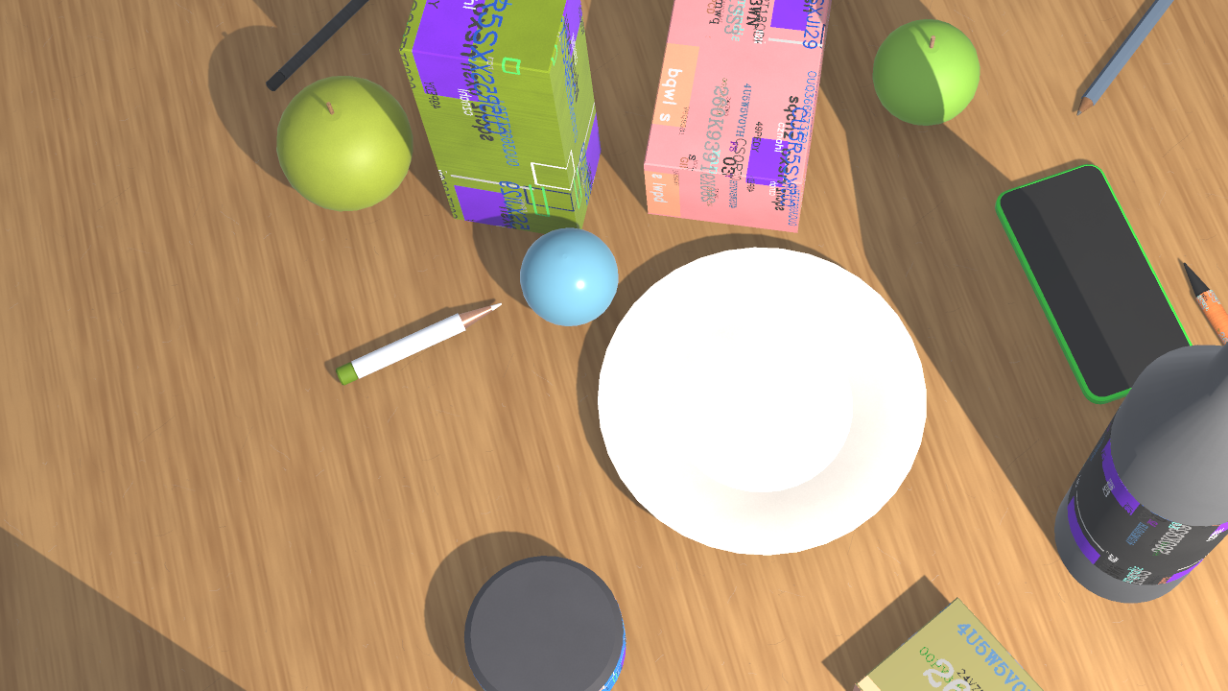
Q: Estimate the true distance between pixel 1036,254 and the ball at 569,276. (Unit: m)
A: about 0.274m
Q: Range to the box at 507,107 in m?
A: about 0.907m
Q: Work out how far the can at 545,629 is from the box at 507,107. (Unit: m)
A: about 0.275m
Q: In terms of distance from the camera, does the can at 545,629 exceed pixel 271,90?
A: no
Q: How much distance separates the camera from the ball at 569,276 in m?
A: about 0.975m
